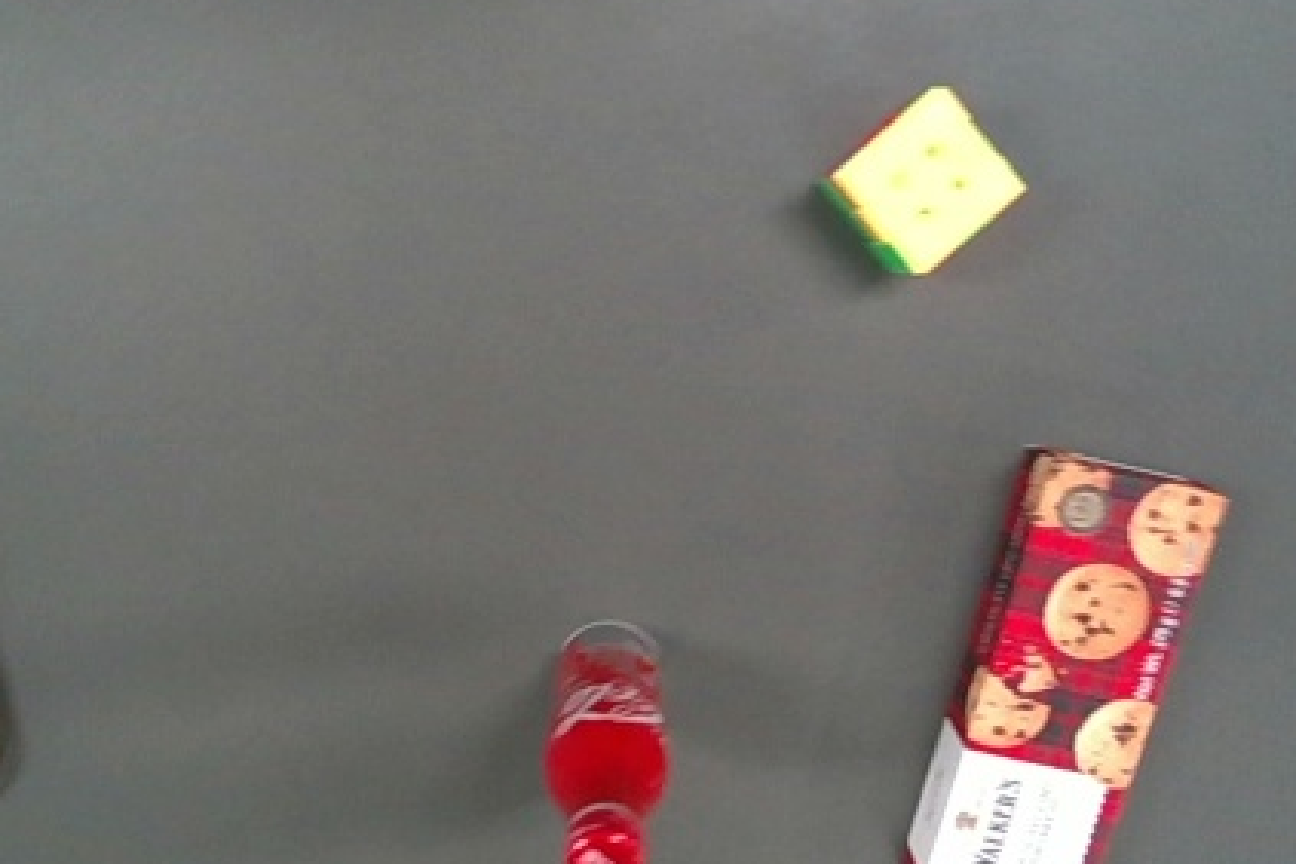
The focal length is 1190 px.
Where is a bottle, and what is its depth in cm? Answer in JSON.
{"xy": [608, 736], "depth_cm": 47.6}
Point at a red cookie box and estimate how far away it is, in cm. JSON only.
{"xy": [1107, 546], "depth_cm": 54.4}
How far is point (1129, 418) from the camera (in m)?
0.57
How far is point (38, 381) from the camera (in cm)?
56.7
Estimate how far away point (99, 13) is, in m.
0.53
